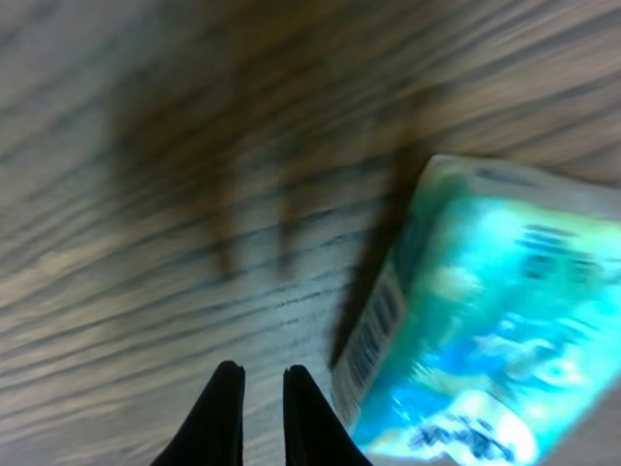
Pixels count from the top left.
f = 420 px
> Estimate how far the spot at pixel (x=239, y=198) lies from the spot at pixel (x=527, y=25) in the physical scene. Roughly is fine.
Straight line: 0.07 m.
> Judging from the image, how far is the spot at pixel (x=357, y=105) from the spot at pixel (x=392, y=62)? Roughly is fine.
They're about 0.01 m apart.
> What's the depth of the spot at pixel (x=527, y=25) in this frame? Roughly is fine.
It's roughly 0.08 m from the lens.
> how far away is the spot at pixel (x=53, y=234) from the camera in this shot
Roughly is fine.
I'd estimate 0.10 m.
